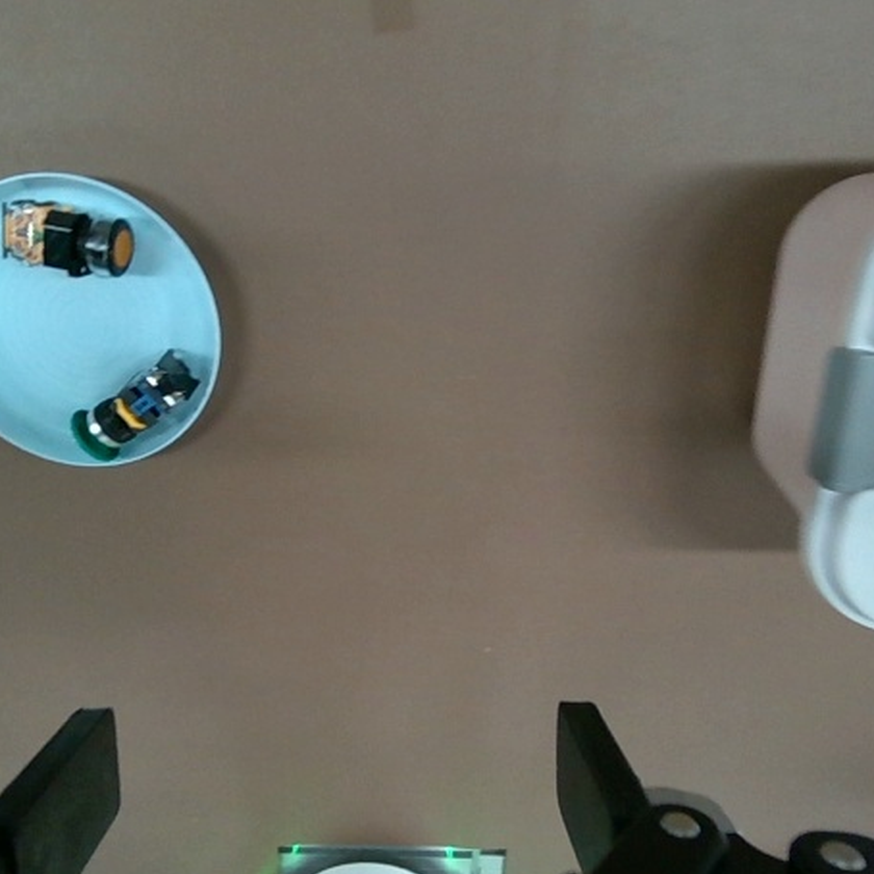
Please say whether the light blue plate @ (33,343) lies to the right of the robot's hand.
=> No.
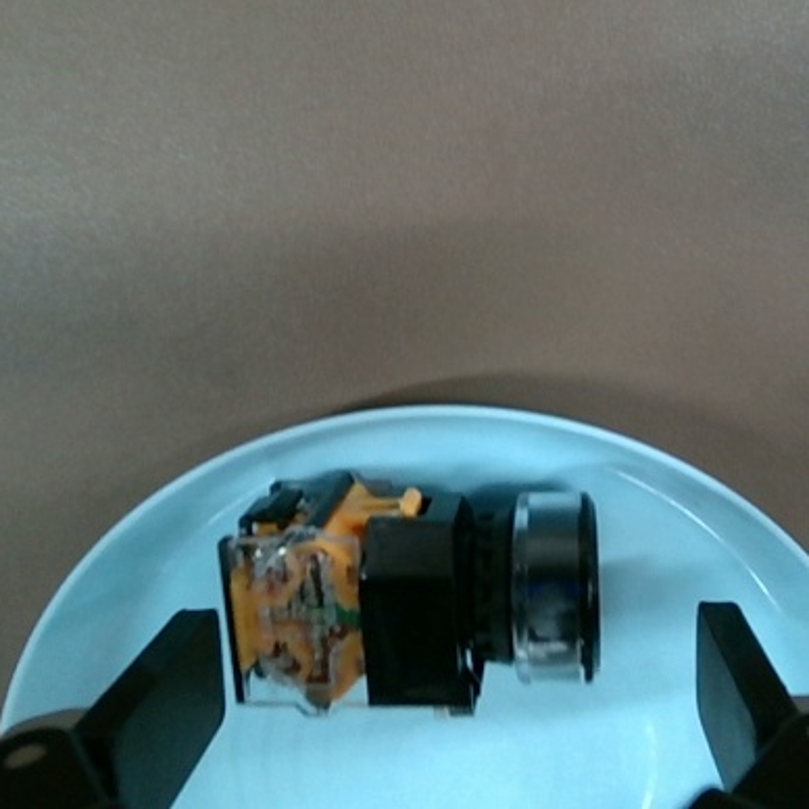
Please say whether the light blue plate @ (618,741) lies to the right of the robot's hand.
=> Yes.
